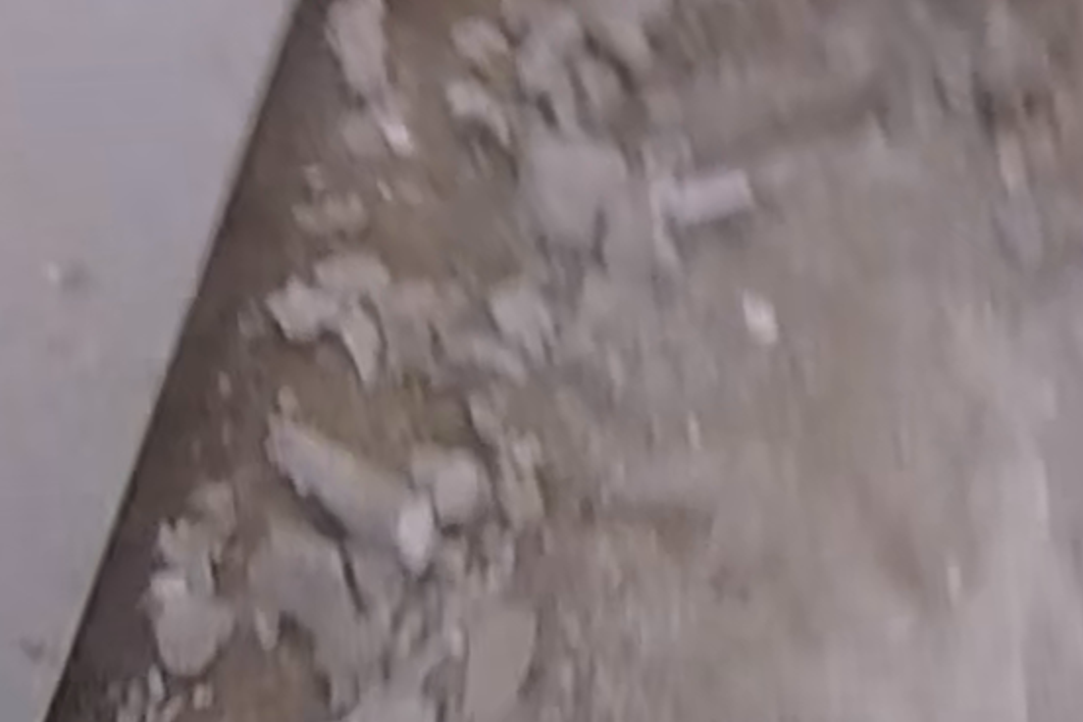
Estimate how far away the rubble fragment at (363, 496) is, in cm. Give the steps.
Edge pixels: (266, 445), (438, 546)
Real span: about 8.9 cm
Apparent span = sqrt((438 - 266)^2 + (546 - 445)^2) = 199 px
Focal length: about 1440 px
Distance from the camera = focal length * real span / apparent span = 1440 * 8.9 / 199 = 64.4 cm
